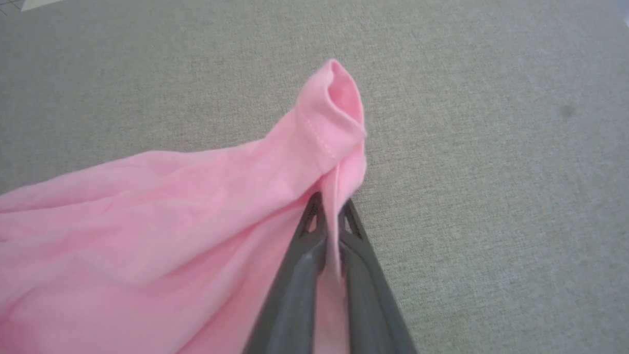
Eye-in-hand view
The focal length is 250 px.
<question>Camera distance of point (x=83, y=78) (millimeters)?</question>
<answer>Around 199 mm.</answer>
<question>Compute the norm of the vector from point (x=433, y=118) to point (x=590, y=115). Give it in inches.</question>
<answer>Estimated: 4.7 in.</answer>
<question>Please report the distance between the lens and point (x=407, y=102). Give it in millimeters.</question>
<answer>176 mm or so.</answer>
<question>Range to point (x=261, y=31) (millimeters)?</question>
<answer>Roughly 207 mm.</answer>
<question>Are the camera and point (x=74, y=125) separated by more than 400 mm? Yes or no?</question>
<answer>no</answer>
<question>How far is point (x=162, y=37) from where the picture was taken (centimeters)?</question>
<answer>About 21.1 cm.</answer>
